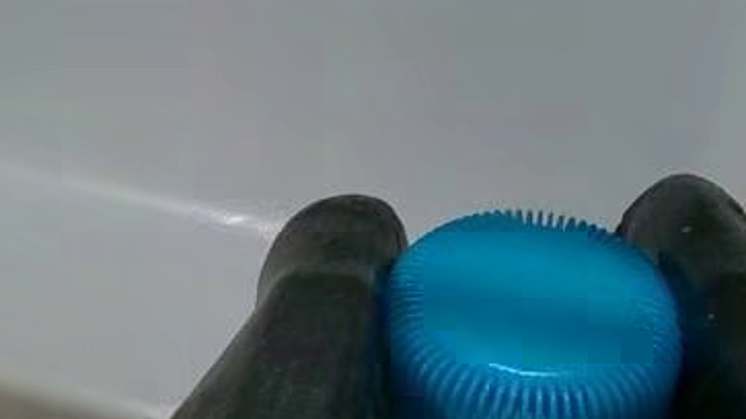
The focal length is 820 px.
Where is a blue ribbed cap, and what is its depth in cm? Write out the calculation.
Location: (531, 323)
Endpoints: (391, 367), (677, 367)
Size in the image = 677 - 391 = 286 px
True size ≈ 2.6 cm
Distance = focal length * true size / size in the image = 820 * 2.6 / 286 = 7.5 cm
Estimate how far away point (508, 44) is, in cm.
17.0
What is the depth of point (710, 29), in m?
0.15
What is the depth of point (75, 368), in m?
0.19
